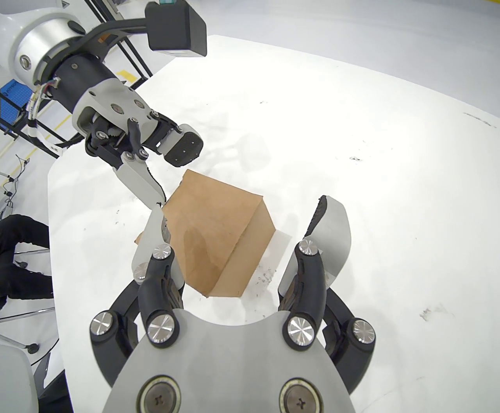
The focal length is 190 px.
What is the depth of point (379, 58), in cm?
106.9
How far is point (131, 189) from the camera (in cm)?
16.3
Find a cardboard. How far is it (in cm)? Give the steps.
Pixel: (236, 218)
Endpoints: (187, 283), (235, 187)
Span in pixels = sqrt((235 - 187)^2 + (283 - 187)^2) = 107 px
Actual span ≈ 8.0 cm
Depth = focal length * actual span / span in pixels = 190 * 8.0 / 107 = 14.2 cm
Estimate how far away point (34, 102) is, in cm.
15.2
